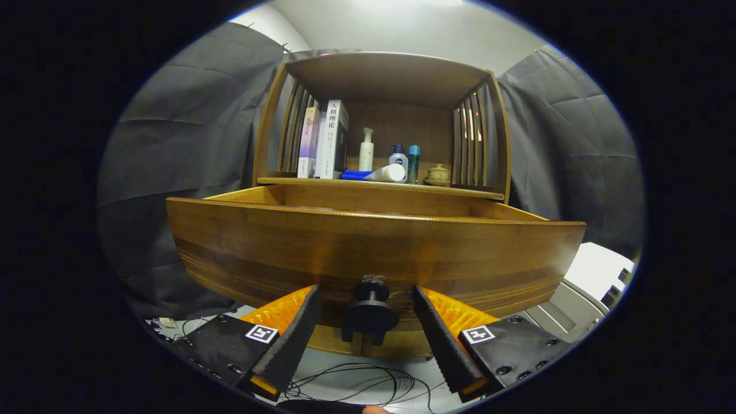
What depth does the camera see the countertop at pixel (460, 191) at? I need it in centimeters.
Approximately 33.9 cm

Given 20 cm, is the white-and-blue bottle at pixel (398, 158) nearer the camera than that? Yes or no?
No

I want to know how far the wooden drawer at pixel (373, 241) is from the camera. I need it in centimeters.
Approximately 13.0 cm

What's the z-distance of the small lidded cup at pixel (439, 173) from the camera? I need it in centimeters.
Approximately 55.9 cm

